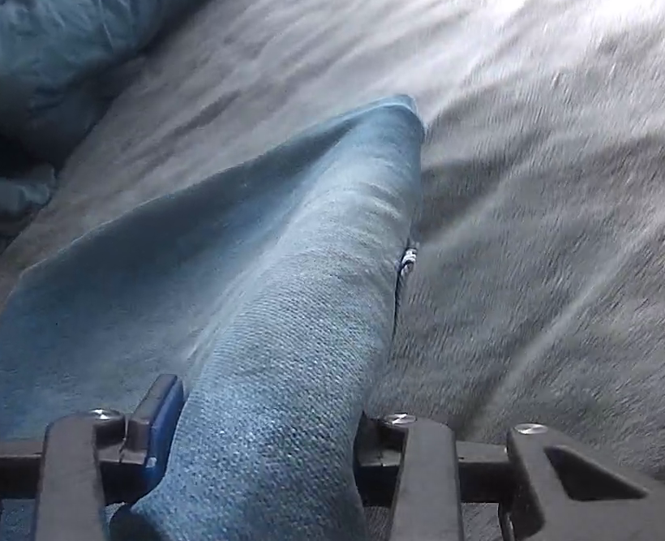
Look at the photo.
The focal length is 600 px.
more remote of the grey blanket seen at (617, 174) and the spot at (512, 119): The spot at (512, 119)
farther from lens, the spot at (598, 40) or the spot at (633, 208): The spot at (598, 40)
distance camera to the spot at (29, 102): 0.789 meters
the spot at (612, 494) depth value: 0.076 meters
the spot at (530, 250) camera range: 0.277 meters
